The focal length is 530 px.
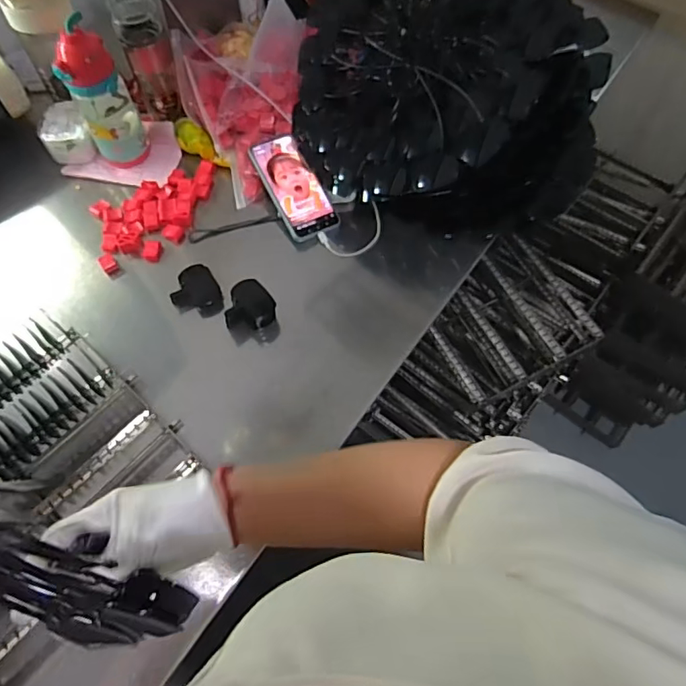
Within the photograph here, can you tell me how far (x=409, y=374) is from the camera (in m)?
1.058

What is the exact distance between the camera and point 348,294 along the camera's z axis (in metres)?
1.359

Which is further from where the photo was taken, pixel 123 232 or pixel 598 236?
pixel 598 236

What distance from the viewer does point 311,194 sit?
0.758 m

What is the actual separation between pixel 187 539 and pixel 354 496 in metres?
0.126

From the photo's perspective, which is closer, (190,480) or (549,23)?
(190,480)

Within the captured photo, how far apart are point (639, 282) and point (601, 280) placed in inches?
3.96

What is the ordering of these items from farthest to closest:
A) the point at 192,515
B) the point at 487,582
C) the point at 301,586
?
the point at 192,515
the point at 301,586
the point at 487,582

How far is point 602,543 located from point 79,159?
0.867m

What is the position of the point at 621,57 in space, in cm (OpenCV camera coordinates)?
(53.0, -54.5, 99.7)

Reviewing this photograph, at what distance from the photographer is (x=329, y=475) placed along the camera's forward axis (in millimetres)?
422

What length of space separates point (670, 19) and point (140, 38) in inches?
40.42

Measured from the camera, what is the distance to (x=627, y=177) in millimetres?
1215

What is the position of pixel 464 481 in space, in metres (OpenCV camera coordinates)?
(0.085, 0.096, 0.379)

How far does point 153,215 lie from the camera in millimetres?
765

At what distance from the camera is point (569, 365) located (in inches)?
48.08

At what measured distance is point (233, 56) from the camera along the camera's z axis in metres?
0.802

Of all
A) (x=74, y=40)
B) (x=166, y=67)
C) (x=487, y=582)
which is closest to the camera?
(x=487, y=582)

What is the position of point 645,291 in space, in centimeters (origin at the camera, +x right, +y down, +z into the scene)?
(63.7, -11.1, 113.2)

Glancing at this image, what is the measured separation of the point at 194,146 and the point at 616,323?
979mm

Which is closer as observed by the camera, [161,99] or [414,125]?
[414,125]

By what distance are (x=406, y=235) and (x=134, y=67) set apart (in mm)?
465

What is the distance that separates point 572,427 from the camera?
4.939 ft
